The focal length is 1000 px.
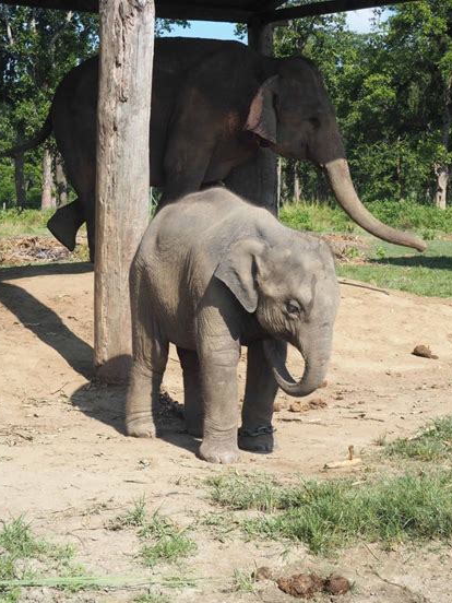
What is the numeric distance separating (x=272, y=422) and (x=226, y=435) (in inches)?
49.0

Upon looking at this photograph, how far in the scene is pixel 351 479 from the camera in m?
5.81

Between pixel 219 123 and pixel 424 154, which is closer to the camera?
pixel 219 123

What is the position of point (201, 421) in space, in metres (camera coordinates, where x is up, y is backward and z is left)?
(-0.84, -7.10, 0.17)

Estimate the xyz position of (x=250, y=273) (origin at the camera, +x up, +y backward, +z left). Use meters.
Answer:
(0.17, -5.99, -0.15)

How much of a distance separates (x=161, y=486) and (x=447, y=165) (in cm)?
3894

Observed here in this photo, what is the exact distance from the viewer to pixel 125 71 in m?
7.77

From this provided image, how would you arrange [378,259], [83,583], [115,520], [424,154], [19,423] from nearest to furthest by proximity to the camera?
[83,583], [115,520], [19,423], [378,259], [424,154]

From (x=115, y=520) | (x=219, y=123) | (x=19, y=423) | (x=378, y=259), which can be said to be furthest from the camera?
(x=378, y=259)

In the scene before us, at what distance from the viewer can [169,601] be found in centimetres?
417

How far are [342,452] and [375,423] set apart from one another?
1.00 metres

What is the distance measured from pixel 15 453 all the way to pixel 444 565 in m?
2.90

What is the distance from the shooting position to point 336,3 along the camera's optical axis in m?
12.1

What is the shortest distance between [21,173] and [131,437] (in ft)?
96.2

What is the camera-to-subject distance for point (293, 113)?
1026cm

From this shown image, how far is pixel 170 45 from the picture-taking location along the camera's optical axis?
11.0 metres

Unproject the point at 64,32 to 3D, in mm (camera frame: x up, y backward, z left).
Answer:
(9211, -34271, 5512)

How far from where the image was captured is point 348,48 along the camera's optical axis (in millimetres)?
43525

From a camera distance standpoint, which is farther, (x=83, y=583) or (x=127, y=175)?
(x=127, y=175)

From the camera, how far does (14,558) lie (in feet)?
14.4

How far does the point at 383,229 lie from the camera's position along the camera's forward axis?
9.11 metres

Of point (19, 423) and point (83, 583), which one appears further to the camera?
point (19, 423)

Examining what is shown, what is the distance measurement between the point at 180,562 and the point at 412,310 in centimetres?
716
